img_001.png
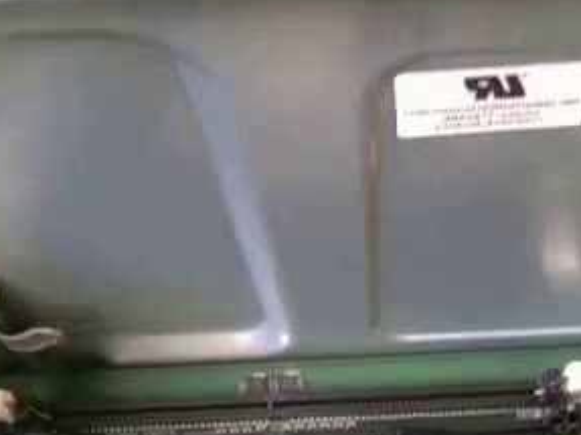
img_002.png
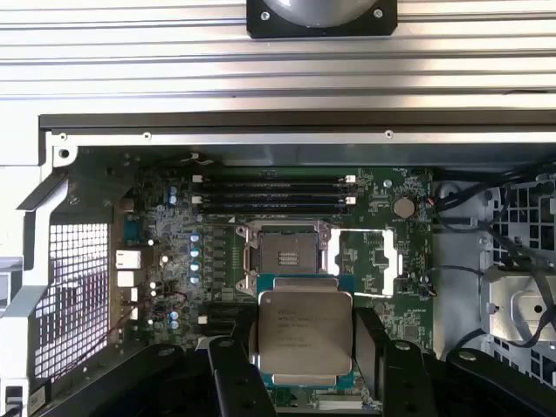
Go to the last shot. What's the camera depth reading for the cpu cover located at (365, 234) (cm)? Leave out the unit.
34.0
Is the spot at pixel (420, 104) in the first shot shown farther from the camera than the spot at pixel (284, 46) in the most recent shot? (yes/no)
no
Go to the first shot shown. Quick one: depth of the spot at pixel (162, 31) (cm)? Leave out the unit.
10.6
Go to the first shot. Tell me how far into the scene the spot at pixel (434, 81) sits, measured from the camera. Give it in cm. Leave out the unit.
11.5
